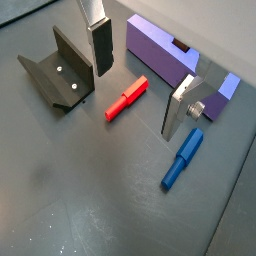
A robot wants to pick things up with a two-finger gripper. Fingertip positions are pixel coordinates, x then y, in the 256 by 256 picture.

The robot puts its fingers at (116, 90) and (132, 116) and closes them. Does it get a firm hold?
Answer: Yes

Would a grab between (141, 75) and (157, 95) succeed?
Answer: No

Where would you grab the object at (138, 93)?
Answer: [[119, 92], [134, 110]]

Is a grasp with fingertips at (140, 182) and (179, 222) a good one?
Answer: No

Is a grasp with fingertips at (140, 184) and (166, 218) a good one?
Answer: No

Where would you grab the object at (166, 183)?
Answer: [[170, 148], [192, 172]]

